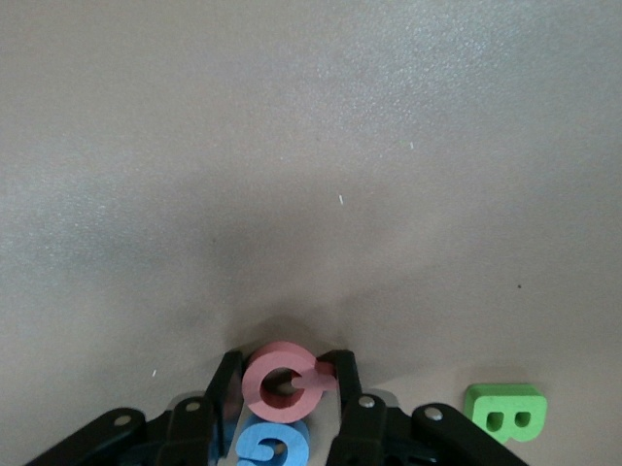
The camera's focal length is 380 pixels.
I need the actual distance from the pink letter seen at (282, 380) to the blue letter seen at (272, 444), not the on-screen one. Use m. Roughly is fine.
0.03 m
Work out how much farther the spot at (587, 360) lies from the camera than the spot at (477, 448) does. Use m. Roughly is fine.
0.07 m
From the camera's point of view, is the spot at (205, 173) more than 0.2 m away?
No
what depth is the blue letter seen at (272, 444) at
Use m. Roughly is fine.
0.16 m
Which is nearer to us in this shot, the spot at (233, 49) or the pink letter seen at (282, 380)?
The spot at (233, 49)
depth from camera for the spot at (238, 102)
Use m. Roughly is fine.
0.14 m
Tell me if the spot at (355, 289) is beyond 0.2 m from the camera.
No
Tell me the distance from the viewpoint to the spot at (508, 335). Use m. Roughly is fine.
0.16 m
